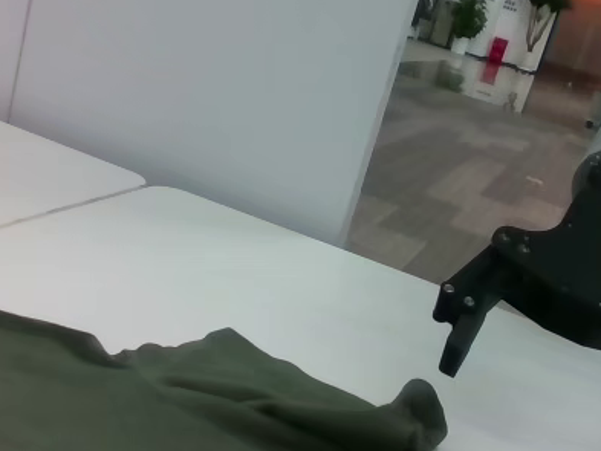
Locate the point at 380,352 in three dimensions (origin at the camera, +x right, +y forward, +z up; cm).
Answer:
(5.8, 68.3, -9.4)

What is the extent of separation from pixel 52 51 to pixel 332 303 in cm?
44.3

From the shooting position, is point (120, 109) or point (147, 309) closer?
point (147, 309)

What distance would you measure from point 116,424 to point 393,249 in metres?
2.844

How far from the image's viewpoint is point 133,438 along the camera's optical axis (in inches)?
18.95

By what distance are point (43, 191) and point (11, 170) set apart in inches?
2.08

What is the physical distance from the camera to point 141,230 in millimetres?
801

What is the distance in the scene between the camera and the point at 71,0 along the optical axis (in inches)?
38.17

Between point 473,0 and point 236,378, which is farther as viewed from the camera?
point 473,0

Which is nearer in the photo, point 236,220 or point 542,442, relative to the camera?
point 542,442

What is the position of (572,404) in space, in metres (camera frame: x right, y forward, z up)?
(0.202, 0.686, -0.133)

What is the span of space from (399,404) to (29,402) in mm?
204

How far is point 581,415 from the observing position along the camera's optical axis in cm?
67.2

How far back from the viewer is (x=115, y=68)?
3.189 feet

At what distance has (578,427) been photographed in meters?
0.652

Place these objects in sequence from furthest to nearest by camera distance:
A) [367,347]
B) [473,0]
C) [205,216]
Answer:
1. [473,0]
2. [205,216]
3. [367,347]

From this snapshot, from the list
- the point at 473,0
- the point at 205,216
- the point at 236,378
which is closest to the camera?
the point at 236,378

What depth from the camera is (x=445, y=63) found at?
251.13 inches

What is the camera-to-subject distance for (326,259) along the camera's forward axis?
2.829ft

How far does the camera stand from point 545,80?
258.57 inches

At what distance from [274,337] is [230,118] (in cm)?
34.6

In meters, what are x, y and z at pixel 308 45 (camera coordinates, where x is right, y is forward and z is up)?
(0.008, 0.907, 0.176)

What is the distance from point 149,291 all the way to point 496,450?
0.880ft
